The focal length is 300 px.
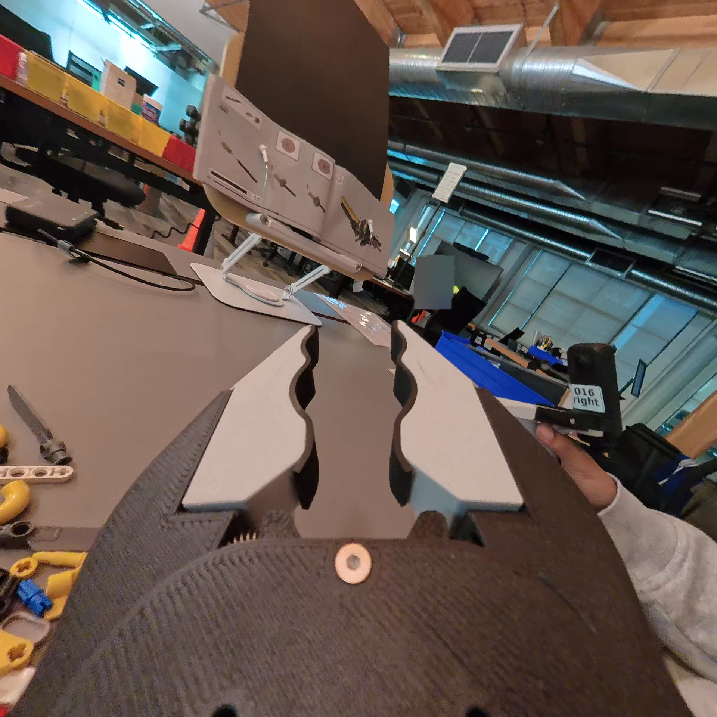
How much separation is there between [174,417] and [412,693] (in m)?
0.240

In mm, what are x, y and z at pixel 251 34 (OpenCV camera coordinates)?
(-136, -411, 382)

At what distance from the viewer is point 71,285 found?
1.011 feet

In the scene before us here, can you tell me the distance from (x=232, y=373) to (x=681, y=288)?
7.103 m

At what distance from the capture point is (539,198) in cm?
498.6

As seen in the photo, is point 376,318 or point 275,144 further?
point 376,318

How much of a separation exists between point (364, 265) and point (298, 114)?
0.796 feet

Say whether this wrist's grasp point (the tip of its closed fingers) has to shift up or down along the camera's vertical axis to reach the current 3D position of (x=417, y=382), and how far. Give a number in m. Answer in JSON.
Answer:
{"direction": "down", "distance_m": 0.022}

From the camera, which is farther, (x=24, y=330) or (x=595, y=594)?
(x=24, y=330)

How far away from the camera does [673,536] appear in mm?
325

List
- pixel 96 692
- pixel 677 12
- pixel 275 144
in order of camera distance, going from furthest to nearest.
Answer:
1. pixel 677 12
2. pixel 275 144
3. pixel 96 692

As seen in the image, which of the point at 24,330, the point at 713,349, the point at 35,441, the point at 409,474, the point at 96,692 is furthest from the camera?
the point at 713,349

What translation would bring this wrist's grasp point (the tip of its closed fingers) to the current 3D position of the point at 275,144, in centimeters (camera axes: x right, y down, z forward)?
(-11.5, -27.9, 26.1)

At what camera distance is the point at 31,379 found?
7.71 inches

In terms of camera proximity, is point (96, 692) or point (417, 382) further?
point (417, 382)

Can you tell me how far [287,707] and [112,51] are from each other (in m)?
8.032

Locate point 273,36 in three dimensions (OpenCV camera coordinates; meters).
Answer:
(-0.114, -0.433, 0.404)

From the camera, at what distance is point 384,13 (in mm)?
3743

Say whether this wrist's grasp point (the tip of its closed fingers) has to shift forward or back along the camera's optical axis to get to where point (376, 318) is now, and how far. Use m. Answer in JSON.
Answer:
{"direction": "forward", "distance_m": 0.852}

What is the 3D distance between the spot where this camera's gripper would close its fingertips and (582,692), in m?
0.131

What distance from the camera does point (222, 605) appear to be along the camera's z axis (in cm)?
4.5

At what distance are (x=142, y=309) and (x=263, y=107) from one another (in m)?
0.309

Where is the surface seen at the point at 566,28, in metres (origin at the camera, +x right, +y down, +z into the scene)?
(1.682, -2.670, 2.434)

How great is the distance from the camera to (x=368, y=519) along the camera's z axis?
0.238m

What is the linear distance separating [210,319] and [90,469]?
0.854 feet

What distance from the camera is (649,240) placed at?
4.181 metres

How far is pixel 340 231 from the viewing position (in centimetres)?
51.1
